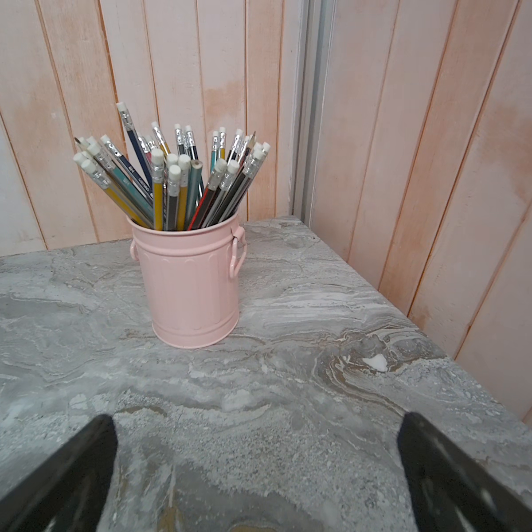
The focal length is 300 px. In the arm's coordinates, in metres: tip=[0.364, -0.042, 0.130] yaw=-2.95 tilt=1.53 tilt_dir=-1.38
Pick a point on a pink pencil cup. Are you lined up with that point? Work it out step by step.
Pink pencil cup: pixel (192, 285)
Where the gripper would land if it went straight down: below the image
Offset right in the image ~ -0.058 m
Offset up in the image ~ 0.146 m
Image right, in the arm's axes = (cos(yaw), sin(yaw)) = (cos(-2.95), sin(-2.95)) = (-0.982, -0.190)
Image up, in the arm's axes = (-sin(yaw), cos(yaw)) = (0.190, -0.982)
Move = offset right * image right + offset up * image up = -0.058 * (-0.982, -0.190) + 0.146 * (0.190, -0.982) = (0.085, -0.132) m
New position = tip + move = (0.364, -0.042) + (0.085, -0.132) = (0.449, -0.174) m
Distance to move = sqrt(0.085**2 + (-0.132)**2) = 0.157 m
Lined up (within 0.02 m)? 0.157 >= 0.02, so no
